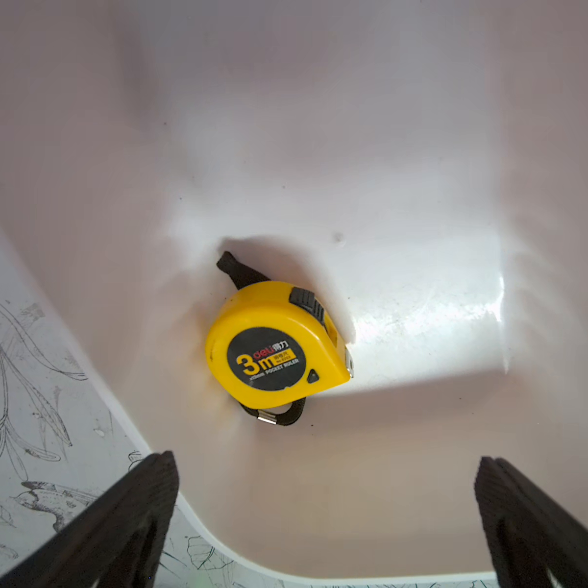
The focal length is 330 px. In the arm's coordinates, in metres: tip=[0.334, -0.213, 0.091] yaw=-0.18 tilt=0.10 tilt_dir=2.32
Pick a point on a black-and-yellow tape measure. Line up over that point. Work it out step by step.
Black-and-yellow tape measure: pixel (276, 350)
Going straight down, the gripper lands at: (342, 361)
Offset right in the picture ~ -0.028 m
Offset up in the picture ~ 0.005 m
Picture right, in the arm's axes = (cos(yaw), sin(yaw)) = (cos(-0.18), sin(-0.18)) = (0.984, -0.179)
Picture up, in the arm's axes = (-sin(yaw), cos(yaw)) = (0.179, 0.984)
Move = offset right * picture right + offset up * picture up = -0.028 * (0.984, -0.179) + 0.005 * (0.179, 0.984) = (-0.027, 0.010) m
Target = tip + move = (0.334, -0.213) + (-0.027, 0.010) = (0.307, -0.203) m
Distance to move = sqrt((-0.027)**2 + 0.010**2) = 0.029 m
Already lined up (within 0.02 m)? 0.029 >= 0.02, so no
